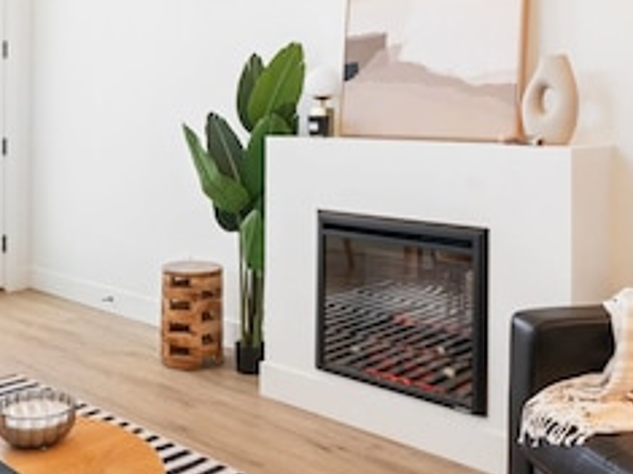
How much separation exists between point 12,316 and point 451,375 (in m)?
2.67

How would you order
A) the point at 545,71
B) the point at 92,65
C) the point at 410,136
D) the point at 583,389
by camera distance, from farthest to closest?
the point at 92,65 → the point at 410,136 → the point at 545,71 → the point at 583,389

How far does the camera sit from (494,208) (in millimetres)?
2726

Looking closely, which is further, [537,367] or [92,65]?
[92,65]

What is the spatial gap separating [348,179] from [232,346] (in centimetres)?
135

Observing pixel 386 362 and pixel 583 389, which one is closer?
pixel 583 389

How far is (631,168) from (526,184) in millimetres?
390

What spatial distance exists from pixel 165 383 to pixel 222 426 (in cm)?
53

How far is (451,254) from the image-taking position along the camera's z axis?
9.44 ft

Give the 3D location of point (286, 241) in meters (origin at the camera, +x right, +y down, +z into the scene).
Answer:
(-0.14, 0.00, 3.32)

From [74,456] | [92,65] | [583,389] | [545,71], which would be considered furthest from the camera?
[92,65]

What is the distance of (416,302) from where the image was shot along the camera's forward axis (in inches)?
119

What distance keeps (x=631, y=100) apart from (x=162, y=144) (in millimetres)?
2413

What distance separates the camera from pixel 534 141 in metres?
2.72

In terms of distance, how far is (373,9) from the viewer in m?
3.20

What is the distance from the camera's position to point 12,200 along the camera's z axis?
16.2 ft

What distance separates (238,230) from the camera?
370 centimetres

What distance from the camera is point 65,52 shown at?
469 cm

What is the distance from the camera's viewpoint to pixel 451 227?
283 cm

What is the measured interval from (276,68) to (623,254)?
1538 millimetres

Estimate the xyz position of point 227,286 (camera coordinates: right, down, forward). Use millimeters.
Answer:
(-469, 238, 4019)

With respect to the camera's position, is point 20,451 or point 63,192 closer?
point 20,451

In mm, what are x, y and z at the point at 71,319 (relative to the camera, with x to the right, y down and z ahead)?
(-1411, 459, 4421)
